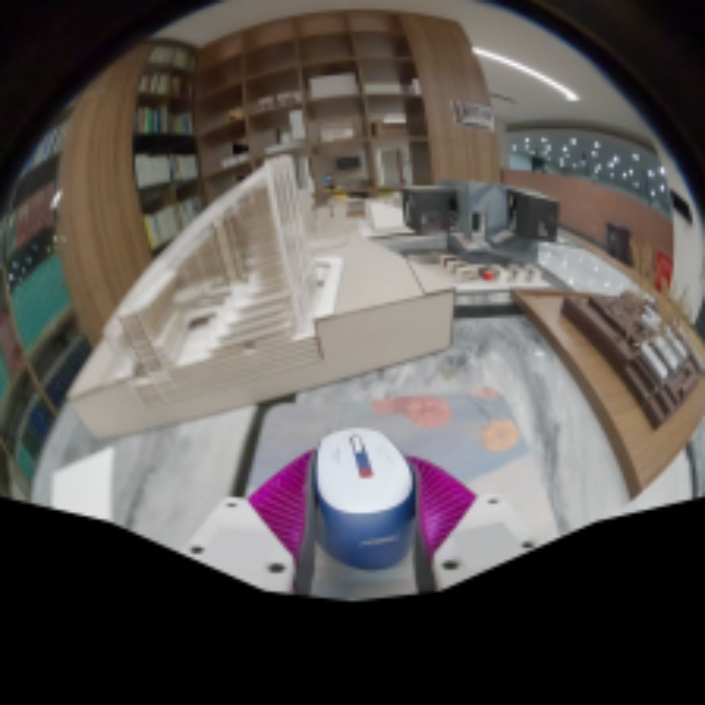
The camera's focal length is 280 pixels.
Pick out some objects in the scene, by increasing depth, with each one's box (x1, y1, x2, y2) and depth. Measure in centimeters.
1. floral mouse pad: [245, 387, 529, 494]; 23.7 cm
2. architectural site model: [69, 157, 453, 437]; 24.3 cm
3. white architectural model: [104, 157, 321, 403]; 30.5 cm

